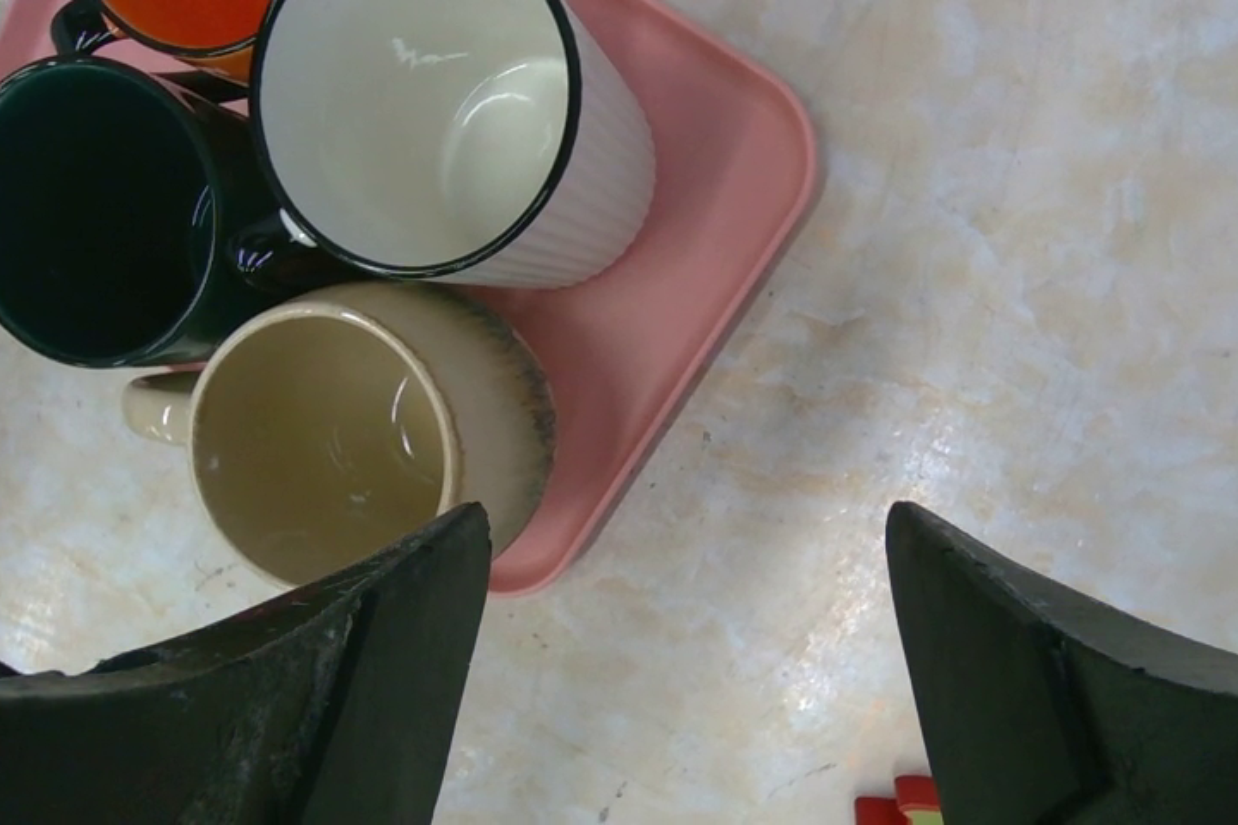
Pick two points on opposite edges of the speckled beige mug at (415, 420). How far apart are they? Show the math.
Real span ≈ 10.4 cm
Edge pixels: (190, 454), (549, 400)
Apparent span = √((549 − 190)² + (454 − 400)²) = 363 px
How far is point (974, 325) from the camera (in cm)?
26.3
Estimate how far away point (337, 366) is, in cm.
23.2
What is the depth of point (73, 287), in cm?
23.3
